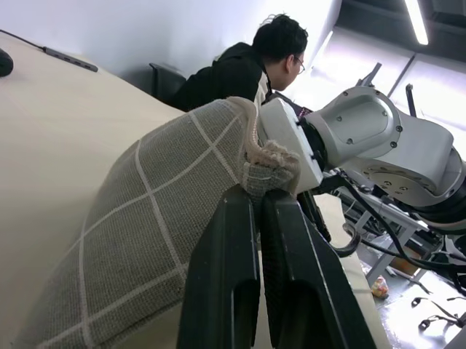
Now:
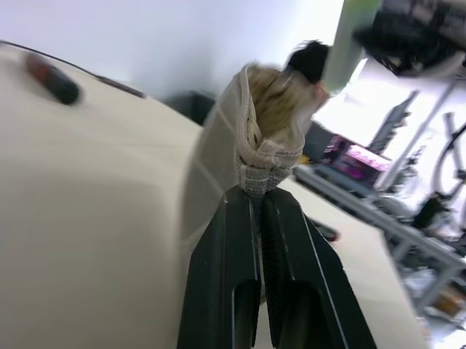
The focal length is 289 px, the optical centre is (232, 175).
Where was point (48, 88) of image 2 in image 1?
out of view
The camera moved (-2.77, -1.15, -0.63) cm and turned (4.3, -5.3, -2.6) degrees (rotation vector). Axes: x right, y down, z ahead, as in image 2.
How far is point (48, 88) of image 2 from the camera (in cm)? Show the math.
In image 1: out of view, so can't triangulate
Depth ≈ 43.7 cm
